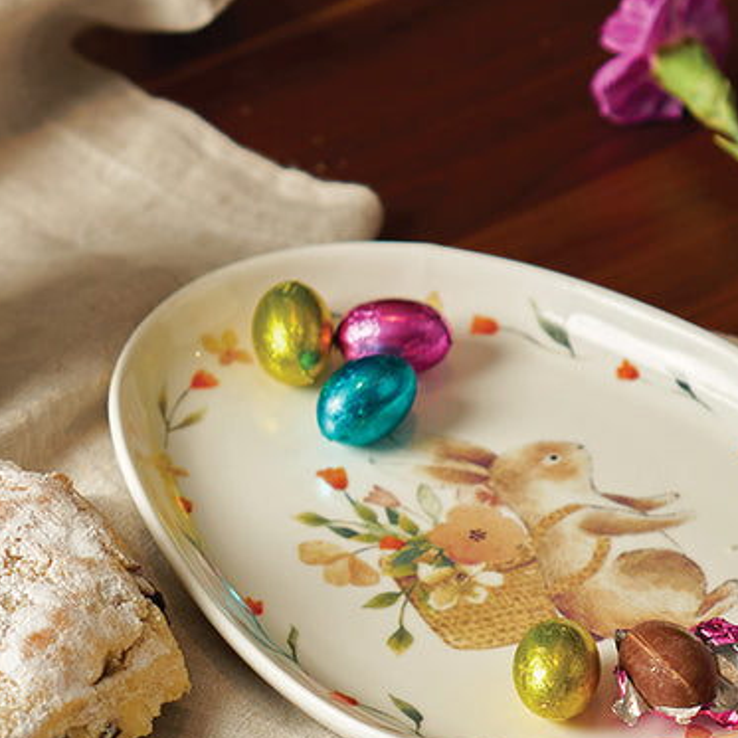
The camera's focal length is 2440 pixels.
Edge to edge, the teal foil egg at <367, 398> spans 0.019 metres.
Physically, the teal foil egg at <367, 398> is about 0.027 metres in length.
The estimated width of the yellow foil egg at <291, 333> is 0.020 metres.
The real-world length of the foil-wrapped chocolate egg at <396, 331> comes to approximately 0.028 metres.
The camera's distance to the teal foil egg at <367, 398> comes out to 0.576 metres.
